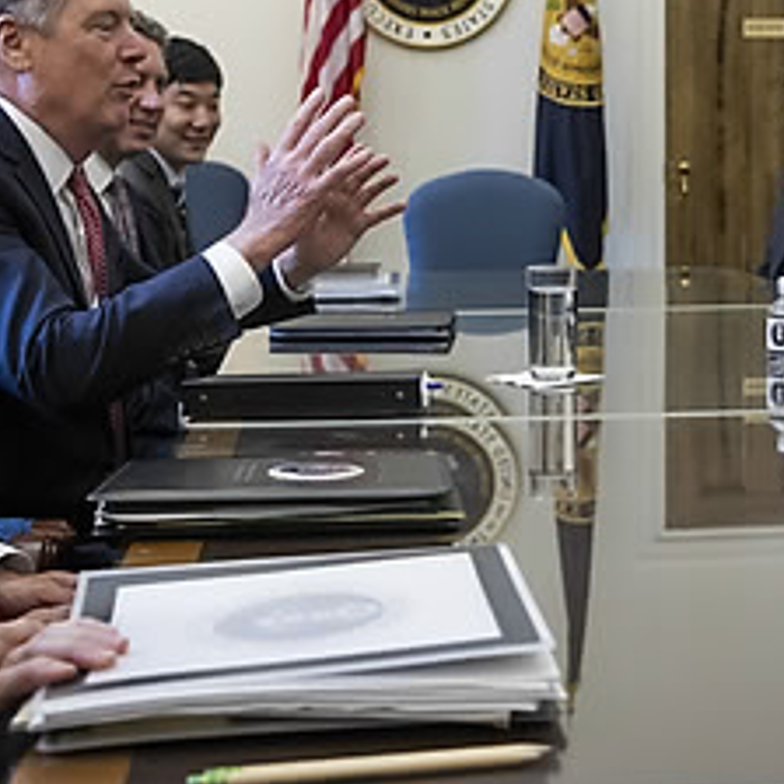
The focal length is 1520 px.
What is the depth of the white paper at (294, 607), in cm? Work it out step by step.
Endpoints: (89, 677), (502, 631)
Real size ≈ 27.2 cm
Size in pixels = sqrt((502 - 89)^2 + (677 - 631)^2) = 416 px
Distance = focal length * real size / size in pixels = 1520 * 27.2 / 416 = 99.4 cm
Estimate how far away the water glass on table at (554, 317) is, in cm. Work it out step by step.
Endpoints: (551, 265), (553, 382)
Real size ≈ 17.9 cm
Size in pixels = sqrt((553 - 551)^2 + (382 - 265)^2) = 117 px
Distance = focal length * real size / size in pixels = 1520 * 17.9 / 117 = 232.5 cm
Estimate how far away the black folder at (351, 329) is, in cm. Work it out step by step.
Endpoints: (269, 331), (457, 331)
Real size ≈ 34.3 cm
Size in pixels = 457 - 269 = 188 px
Distance = focal length * real size / size in pixels = 1520 * 34.3 / 188 = 277.3 cm
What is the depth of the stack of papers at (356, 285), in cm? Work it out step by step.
Endpoints: (311, 285), (402, 284)
Real size ≈ 21.2 cm
Size in pixels = sqrt((402 - 311)^2 + (285 - 284)^2) = 91 px
Distance = focal length * real size / size in pixels = 1520 * 21.2 / 91 = 354.1 cm
